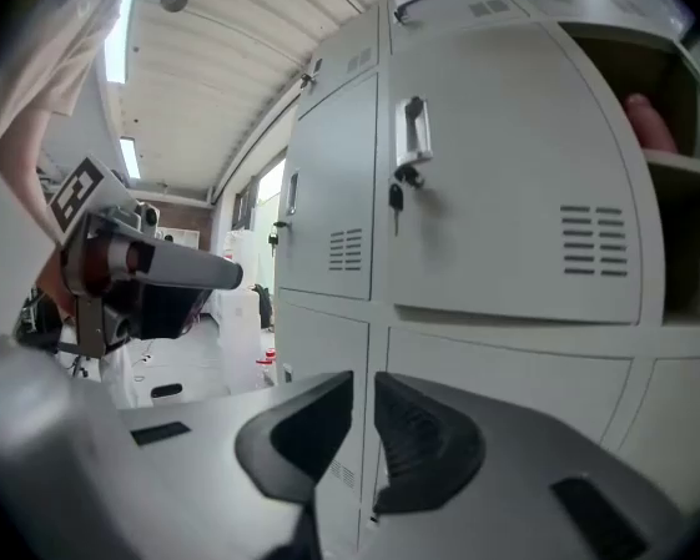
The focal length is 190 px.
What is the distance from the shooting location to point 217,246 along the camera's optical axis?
3.285 meters

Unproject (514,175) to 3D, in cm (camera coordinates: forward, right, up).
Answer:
(12.4, 15.2, 9.8)

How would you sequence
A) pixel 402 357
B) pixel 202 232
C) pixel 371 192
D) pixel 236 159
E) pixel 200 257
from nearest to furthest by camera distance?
pixel 200 257, pixel 402 357, pixel 371 192, pixel 236 159, pixel 202 232

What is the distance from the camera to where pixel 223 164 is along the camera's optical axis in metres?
2.804

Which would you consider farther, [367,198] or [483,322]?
[367,198]

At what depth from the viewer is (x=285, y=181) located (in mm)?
426

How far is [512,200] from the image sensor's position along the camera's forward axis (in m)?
0.128

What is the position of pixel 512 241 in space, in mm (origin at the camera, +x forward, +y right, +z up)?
(131, 142, 34)

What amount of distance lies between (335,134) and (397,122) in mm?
158

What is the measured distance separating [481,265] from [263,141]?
110.72 inches

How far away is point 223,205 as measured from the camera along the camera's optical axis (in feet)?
10.804

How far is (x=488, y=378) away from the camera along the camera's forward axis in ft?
0.477

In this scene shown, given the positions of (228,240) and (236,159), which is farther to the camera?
(236,159)

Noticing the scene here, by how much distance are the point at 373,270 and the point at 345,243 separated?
0.068 meters

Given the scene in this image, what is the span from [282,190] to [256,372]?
1529 mm

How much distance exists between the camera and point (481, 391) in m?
0.149

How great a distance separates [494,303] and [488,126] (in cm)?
18.5

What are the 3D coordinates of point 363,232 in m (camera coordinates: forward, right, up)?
(0.257, 0.019, 0.066)

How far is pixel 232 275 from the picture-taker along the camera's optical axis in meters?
0.142

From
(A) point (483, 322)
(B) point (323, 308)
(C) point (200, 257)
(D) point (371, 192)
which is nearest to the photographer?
(C) point (200, 257)

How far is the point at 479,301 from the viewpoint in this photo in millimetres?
150

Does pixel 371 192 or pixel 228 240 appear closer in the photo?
pixel 371 192

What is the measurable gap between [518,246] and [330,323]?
10.71 inches
